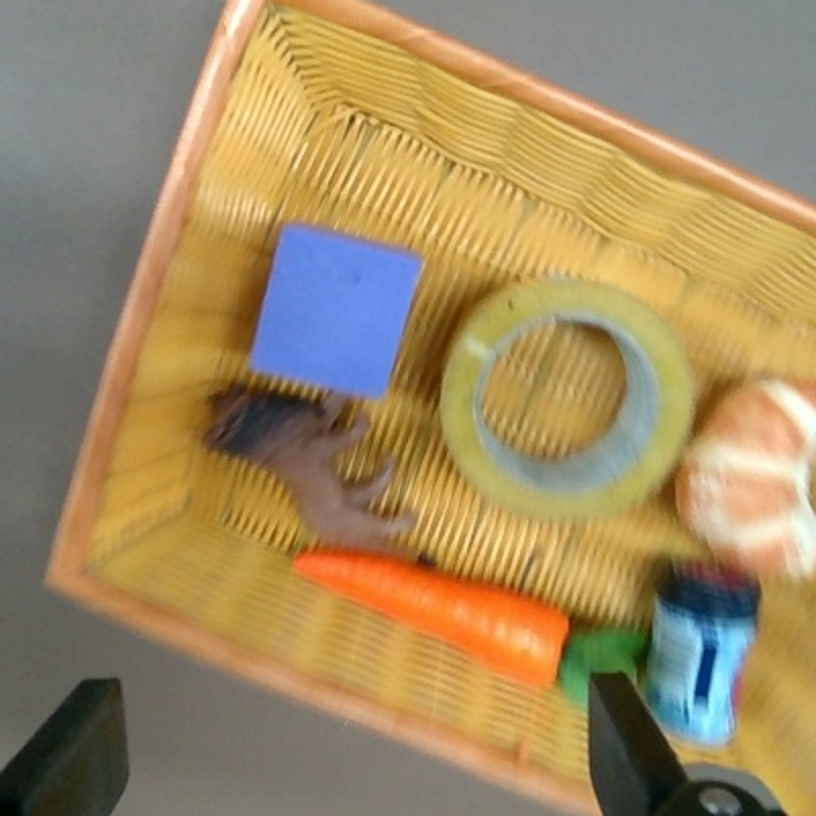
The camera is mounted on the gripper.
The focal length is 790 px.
Aligning the TCP with the tape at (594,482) requires a shift to the right.
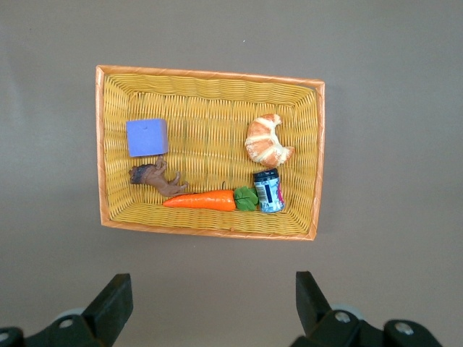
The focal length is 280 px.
Aligning the TCP with the purple cube requires a shift to the left.
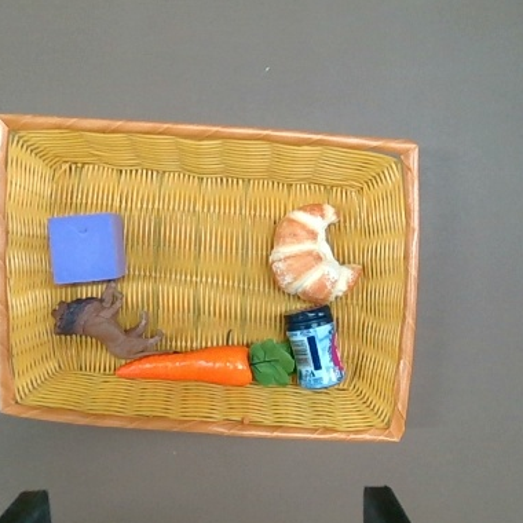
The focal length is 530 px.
Aligning the TCP with the purple cube requires a shift to the left.
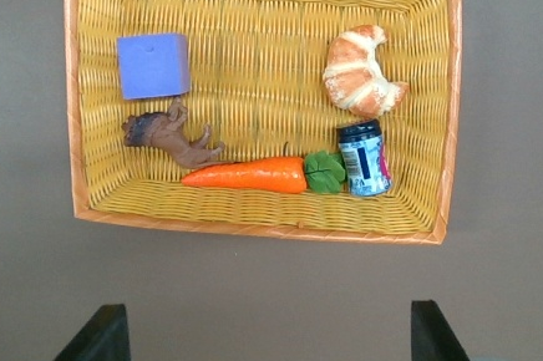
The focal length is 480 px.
Aligning the TCP with the purple cube requires a shift to the left.
